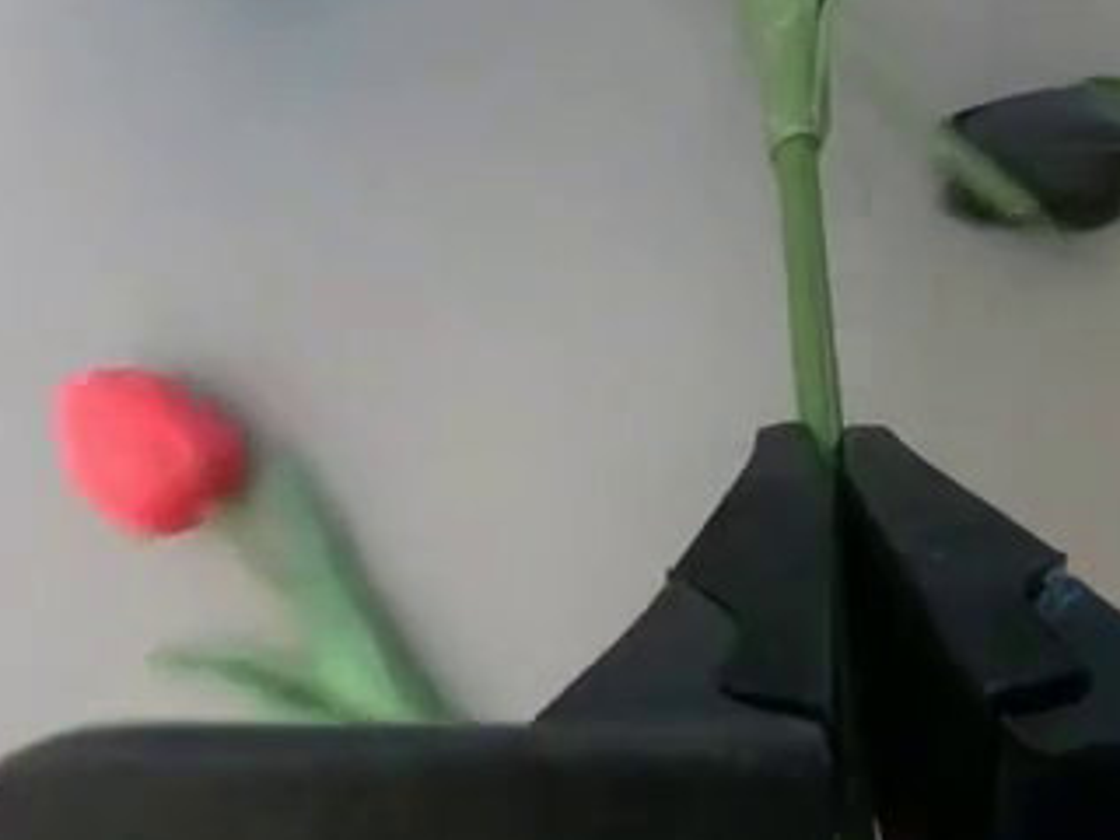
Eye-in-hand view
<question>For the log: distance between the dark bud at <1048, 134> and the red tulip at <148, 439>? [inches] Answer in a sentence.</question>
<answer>As the crow flies, the dark bud at <1048, 134> to the red tulip at <148, 439> is 8.8 inches.</answer>
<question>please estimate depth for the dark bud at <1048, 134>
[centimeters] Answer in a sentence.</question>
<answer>Looking through the camera, the dark bud at <1048, 134> is about 26.1 centimeters away.</answer>
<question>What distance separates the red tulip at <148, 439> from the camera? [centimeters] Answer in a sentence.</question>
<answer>The z-distance from the camera to the red tulip at <148, 439> is 26.8 centimeters.</answer>
